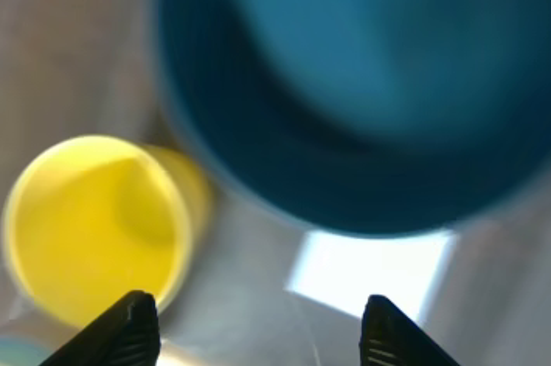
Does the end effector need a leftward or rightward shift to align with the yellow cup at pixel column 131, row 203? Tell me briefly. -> From what I can see, left.
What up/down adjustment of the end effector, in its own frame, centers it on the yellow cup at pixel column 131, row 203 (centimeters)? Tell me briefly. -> Shift 7.0 cm down.
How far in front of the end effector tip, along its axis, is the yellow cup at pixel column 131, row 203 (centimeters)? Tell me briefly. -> Close to 16.6 cm.
